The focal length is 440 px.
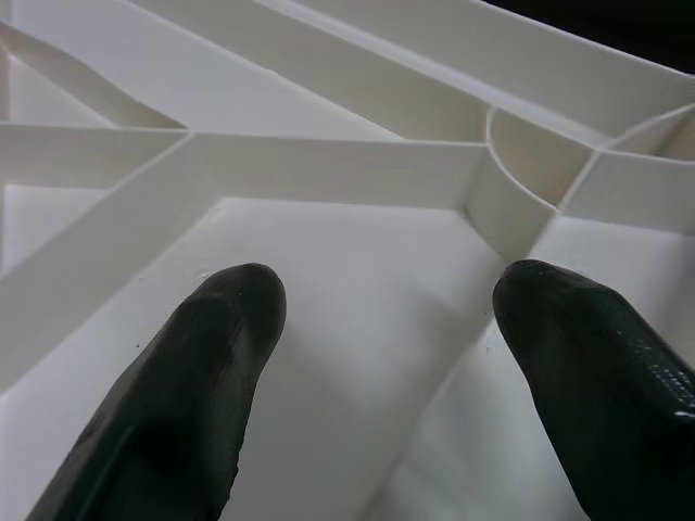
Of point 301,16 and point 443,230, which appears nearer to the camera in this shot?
point 443,230

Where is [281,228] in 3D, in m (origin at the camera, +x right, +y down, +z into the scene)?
(-0.026, -0.012, 0.166)

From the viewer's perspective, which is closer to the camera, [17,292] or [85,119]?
[17,292]

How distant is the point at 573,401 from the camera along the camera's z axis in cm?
7.0

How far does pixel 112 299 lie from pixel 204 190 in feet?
0.169

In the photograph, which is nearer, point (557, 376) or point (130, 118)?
point (557, 376)

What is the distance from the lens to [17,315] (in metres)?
0.126

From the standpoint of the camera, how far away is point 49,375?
0.133m

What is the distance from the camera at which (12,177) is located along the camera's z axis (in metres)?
0.170

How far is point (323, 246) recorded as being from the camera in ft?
0.523

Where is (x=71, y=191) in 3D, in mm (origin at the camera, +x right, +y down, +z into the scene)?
(-109, -27, 169)

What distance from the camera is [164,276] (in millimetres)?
151

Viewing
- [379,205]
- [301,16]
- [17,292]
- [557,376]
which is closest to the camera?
[557,376]

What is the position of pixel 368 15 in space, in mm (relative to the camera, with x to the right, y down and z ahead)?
(9, -124, 221)

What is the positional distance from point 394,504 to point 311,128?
151mm

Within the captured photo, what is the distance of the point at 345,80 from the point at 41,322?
148 millimetres

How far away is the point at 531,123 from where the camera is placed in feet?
0.492

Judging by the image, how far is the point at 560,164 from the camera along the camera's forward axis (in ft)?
0.498

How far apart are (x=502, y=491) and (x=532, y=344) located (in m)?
0.044

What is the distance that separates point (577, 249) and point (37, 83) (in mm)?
254

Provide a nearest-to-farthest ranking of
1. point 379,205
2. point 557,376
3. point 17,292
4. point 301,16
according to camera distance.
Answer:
point 557,376 < point 17,292 < point 379,205 < point 301,16

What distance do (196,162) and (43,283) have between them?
0.203ft

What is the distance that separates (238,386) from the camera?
0.073 meters
